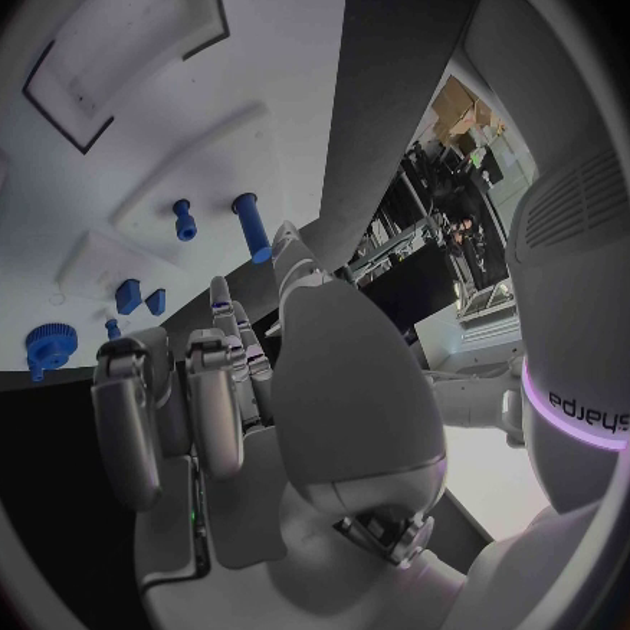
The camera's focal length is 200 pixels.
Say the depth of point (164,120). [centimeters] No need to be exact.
6 centimeters
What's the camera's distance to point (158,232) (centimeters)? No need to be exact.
10 centimeters
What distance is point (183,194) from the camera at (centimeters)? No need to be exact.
10 centimeters
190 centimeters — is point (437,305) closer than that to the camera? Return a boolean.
true
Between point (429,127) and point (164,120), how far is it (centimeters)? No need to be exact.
242 centimeters
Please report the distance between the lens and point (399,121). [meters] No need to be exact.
0.16 meters
